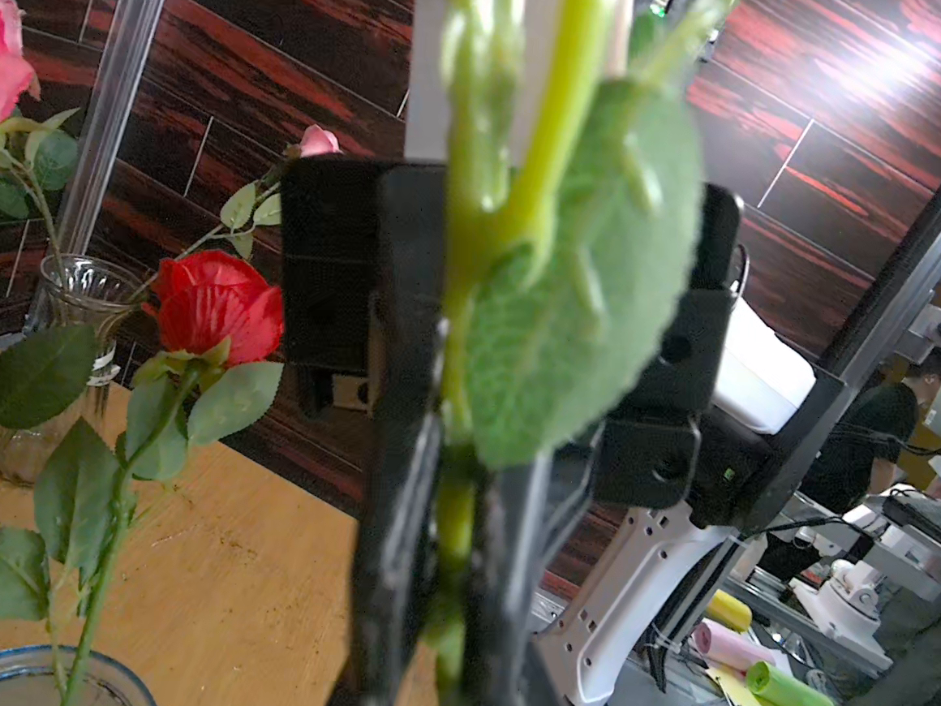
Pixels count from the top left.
Which gripper side, right or left, should face away from the red rose seen at (216, 295) for a sideways push, as the camera sees it? -> right
If this photo were printed on thin paper and viewed from the front, which side would the red rose seen at (216, 295) be on, left or right? -> left
